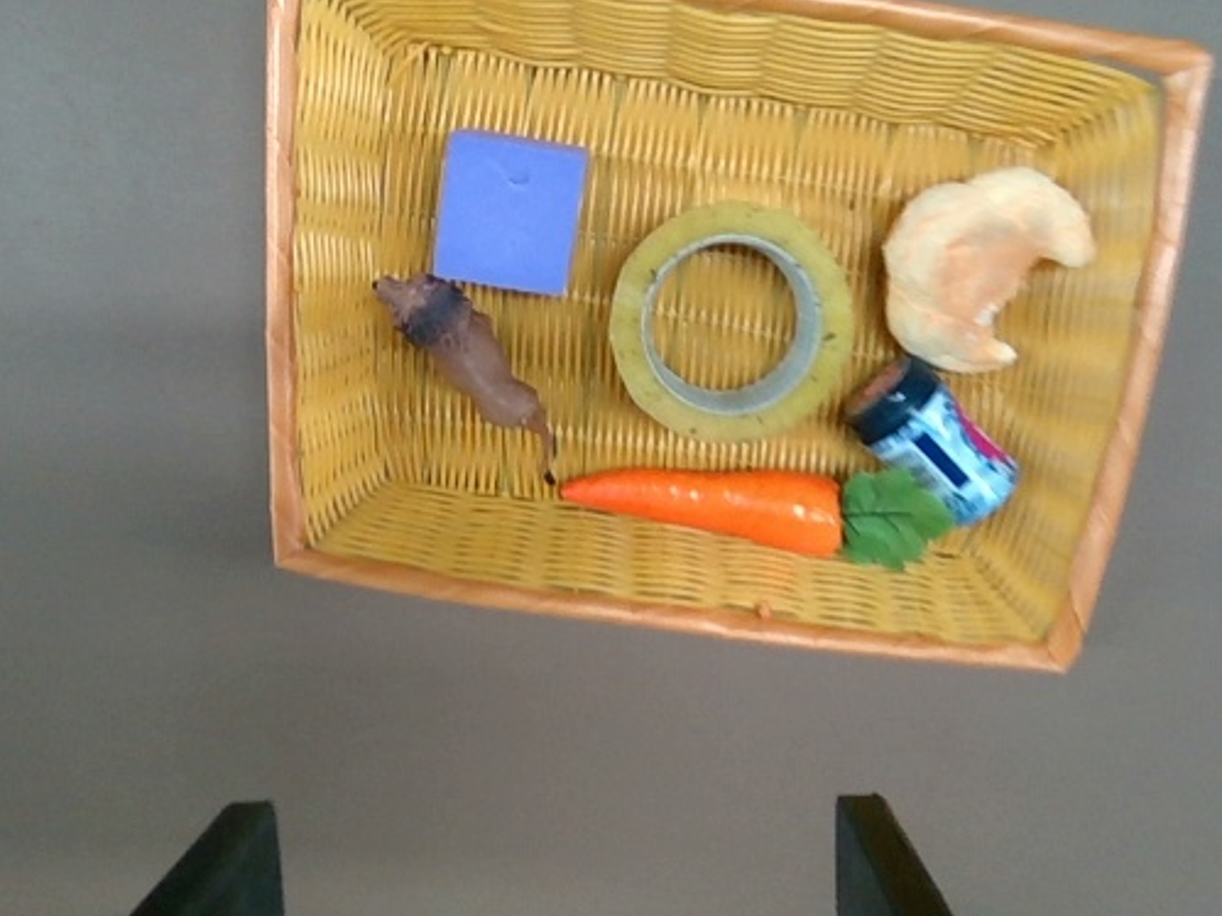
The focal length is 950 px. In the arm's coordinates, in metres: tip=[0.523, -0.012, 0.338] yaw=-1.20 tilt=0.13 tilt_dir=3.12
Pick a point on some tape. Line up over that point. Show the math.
Tape: at (767, 407)
Where the gripper would land: (627, 431)
Gap right in the image ≈ 0.066 m
Gap up in the image ≈ 0.019 m
Image right, in the arm's axes = (cos(yaw), sin(yaw)) = (cos(-1.20), sin(-1.20)) = (0.362, -0.932)
Image up, in the arm's axes = (-sin(yaw), cos(yaw)) = (0.932, 0.362)
Move = gap right × image right + gap up × image up = 0.066 × (0.362, -0.932) + 0.019 × (0.932, 0.362) = (0.042, -0.055) m
Goal = tip + move = (0.523, -0.012) + (0.042, -0.055) = (0.565, -0.067) m
Length of the move = √(0.042² + (-0.055)²) = 0.069 m
Lined up before moving (within 0.02 m)? 0.069 ≥ 0.02, so no
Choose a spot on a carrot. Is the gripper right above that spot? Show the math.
Carrot: at (782, 510)
Where the gripper would land: (627, 431)
Gap right in the image ≈ 0.077 m
Gap up in the image ≈ -0.035 m
Image right, in the arm's axes = (cos(yaw), sin(yaw)) = (cos(-1.20), sin(-1.20)) = (0.362, -0.932)
Image up, in the arm's axes = (-sin(yaw), cos(yaw)) = (0.932, 0.362)
Move = gap right × image right + gap up × image up = 0.077 × (0.362, -0.932) + (-0.035) × (0.932, 0.362) = (-0.005, -0.084) m
Goal = tip + move = (0.523, -0.012) + (-0.005, -0.084) = (0.518, -0.096) m
Length of the move = √((-0.005)² + (-0.084)²) = 0.084 m
Lined up (within 0.02 m)? 0.084 ≥ 0.02, so no
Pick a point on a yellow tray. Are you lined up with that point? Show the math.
Yellow tray: at (826, 106)
Where the gripper would land: (627, 431)
Gap right in the image ≈ 0.096 m
Gap up in the image ≈ 0.156 m
Image right, in the arm's axes = (cos(yaw), sin(yaw)) = (cos(-1.20), sin(-1.20)) = (0.362, -0.932)
Image up, in the arm's axes = (-sin(yaw), cos(yaw)) = (0.932, 0.362)
Move = gap right × image right + gap up × image up = 0.096 × (0.362, -0.932) + 0.156 × (0.932, 0.362) = (0.180, -0.033) m
Goal = tip + move = (0.523, -0.012) + (0.180, -0.033) = (0.703, -0.045) m
Length of the move = √(0.180² + (-0.033)²) = 0.183 m
Lined up (within 0.02 m)? 0.183 ≥ 0.02, so no
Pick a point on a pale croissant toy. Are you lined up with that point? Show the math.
Pale croissant toy: at (968, 241)
Where the gripper would land: (627, 431)
Gap right in the image ≈ 0.153 m
Gap up in the image ≈ 0.094 m
Image right, in the arm's axes = (cos(yaw), sin(yaw)) = (cos(-1.20), sin(-1.20)) = (0.362, -0.932)
Image up, in the arm's axes = (-sin(yaw), cos(yaw)) = (0.932, 0.362)
Move = gap right × image right + gap up × image up = 0.153 × (0.362, -0.932) + 0.094 × (0.932, 0.362) = (0.143, -0.109) m
Goal = tip + move = (0.523, -0.012) + (0.143, -0.109) = (0.666, -0.121) m
Length of the move = √(0.143² + (-0.109)²) = 0.180 m
Lined up (within 0.02 m)? 0.180 ≥ 0.02, so no
